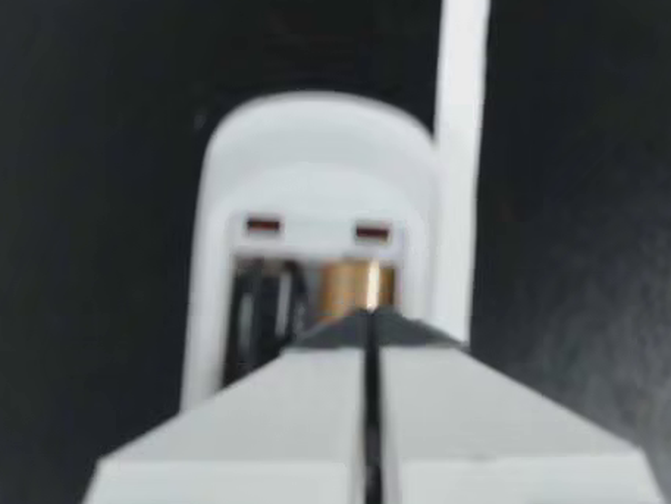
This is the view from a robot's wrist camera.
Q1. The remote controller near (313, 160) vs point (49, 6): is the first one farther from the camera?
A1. Nope.

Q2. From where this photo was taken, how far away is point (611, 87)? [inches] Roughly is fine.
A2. About 8 in.

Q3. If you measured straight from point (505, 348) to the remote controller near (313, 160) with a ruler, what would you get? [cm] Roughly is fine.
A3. Estimated: 6 cm.

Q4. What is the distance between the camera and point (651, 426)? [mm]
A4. That's 195 mm.

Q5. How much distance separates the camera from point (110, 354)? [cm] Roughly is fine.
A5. Roughly 20 cm.

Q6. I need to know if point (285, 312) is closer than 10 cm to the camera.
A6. Nope.

